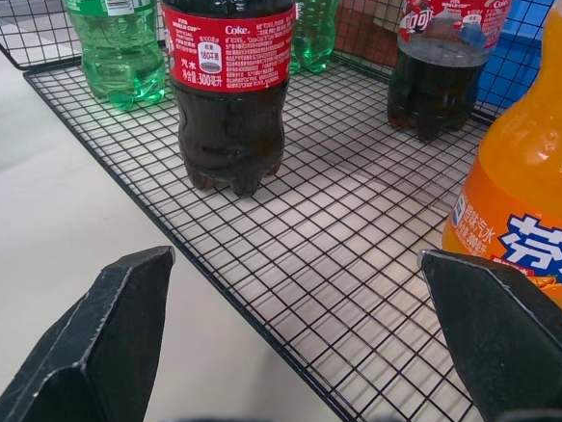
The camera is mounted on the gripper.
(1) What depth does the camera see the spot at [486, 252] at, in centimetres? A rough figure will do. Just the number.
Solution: 16
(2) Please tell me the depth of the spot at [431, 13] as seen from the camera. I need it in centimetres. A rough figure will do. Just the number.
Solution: 24
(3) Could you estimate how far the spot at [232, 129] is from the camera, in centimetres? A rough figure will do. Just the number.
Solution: 20
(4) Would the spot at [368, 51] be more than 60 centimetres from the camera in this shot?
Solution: No
